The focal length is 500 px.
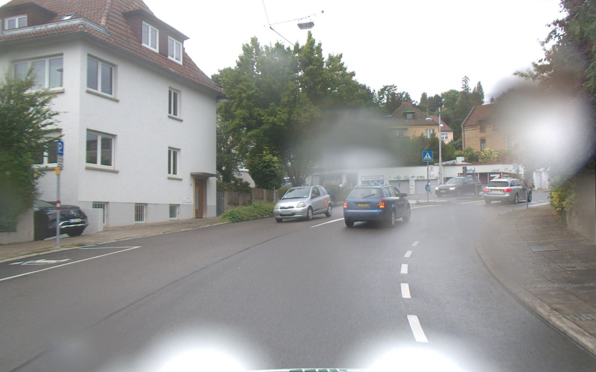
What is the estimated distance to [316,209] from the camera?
22606 mm

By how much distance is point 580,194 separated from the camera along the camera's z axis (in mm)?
11824

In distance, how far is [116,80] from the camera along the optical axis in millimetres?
22257

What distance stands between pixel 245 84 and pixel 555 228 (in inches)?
773

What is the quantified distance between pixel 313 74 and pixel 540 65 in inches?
828

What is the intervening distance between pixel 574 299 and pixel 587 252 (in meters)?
3.89

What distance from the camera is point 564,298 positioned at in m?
6.49

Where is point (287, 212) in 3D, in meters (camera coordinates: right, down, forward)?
(-0.66, 1.23, 21.84)

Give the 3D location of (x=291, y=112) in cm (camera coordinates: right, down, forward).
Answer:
(-70, -408, 3011)

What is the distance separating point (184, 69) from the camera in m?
27.5

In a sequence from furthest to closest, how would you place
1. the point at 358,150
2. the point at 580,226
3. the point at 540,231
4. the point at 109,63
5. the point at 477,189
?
the point at 358,150
the point at 477,189
the point at 109,63
the point at 540,231
the point at 580,226

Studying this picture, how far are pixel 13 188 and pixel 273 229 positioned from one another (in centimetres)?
832

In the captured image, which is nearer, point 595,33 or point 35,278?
point 595,33

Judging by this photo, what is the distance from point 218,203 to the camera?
3053cm

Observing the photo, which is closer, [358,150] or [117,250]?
[117,250]

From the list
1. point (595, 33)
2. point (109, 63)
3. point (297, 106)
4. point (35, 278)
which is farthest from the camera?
point (297, 106)

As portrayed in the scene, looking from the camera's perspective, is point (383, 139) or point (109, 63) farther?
point (383, 139)

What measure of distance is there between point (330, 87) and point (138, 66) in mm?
11311

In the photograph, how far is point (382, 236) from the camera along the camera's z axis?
1469cm

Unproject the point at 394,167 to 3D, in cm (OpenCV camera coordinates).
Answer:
(1088, -180, 5968)

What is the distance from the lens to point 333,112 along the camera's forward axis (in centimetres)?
3204

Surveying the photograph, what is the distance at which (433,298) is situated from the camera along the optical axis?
6.92 metres

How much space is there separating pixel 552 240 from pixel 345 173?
50.1m
